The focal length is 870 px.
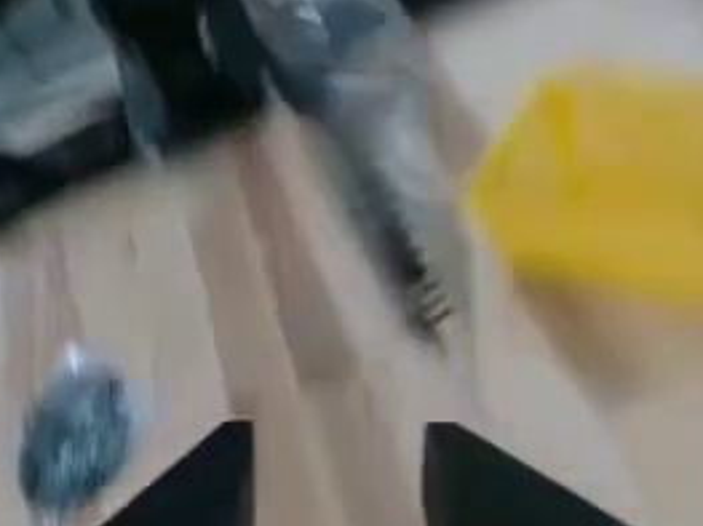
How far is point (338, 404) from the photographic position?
0.477m

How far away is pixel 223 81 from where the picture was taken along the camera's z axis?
68.7 cm

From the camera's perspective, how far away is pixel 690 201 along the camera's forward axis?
48.9cm

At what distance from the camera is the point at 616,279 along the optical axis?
462 millimetres

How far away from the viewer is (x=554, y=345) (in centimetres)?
45.9

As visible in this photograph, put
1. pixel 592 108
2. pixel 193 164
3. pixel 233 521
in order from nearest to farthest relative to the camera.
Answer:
1. pixel 233 521
2. pixel 592 108
3. pixel 193 164

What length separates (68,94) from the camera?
0.793 meters

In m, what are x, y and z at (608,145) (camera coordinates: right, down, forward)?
(0.147, -0.067, 0.525)

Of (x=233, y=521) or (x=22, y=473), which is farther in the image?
(x=22, y=473)

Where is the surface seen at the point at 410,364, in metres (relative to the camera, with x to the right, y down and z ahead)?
(0.031, 0.056, 0.480)

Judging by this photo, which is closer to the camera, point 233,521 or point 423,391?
point 233,521

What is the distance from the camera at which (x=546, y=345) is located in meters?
0.460

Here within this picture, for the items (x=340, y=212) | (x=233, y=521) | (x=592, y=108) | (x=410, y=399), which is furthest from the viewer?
(x=340, y=212)

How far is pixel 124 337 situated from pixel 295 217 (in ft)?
0.466

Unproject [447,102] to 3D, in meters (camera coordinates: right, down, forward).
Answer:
(0.065, -0.112, 0.625)

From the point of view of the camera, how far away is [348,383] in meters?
0.485

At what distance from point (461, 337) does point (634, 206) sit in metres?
0.121

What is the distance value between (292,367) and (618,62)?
11.69 inches

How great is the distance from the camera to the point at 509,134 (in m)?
0.496

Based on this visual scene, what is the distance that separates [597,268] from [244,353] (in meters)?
0.208

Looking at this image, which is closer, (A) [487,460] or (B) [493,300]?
(A) [487,460]

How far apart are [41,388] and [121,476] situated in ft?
0.362

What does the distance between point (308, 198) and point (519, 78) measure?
16.6 cm
